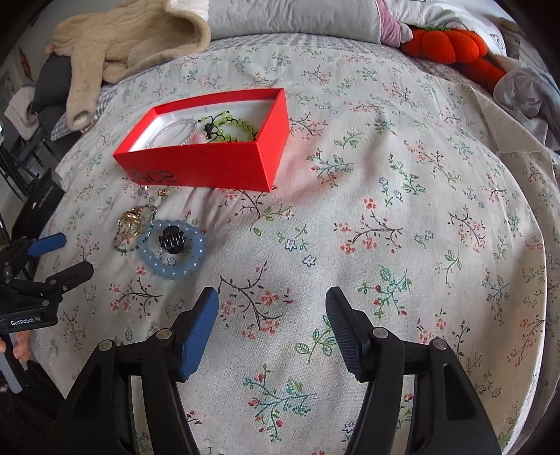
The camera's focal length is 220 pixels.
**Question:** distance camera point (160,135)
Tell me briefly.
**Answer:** The range from the camera to point (160,135) is 21.3 centimetres.

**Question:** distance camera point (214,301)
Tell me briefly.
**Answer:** The range from the camera to point (214,301) is 10.9 centimetres.

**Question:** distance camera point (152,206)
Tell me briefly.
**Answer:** The range from the camera to point (152,206) is 20.5 centimetres.

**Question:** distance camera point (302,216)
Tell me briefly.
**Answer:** The range from the camera to point (302,216) is 16.5 centimetres.

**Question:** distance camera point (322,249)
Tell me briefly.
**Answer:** The range from the camera to point (322,249) is 15.8 centimetres.

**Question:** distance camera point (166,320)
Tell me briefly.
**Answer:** The range from the camera to point (166,320) is 14.4 centimetres.

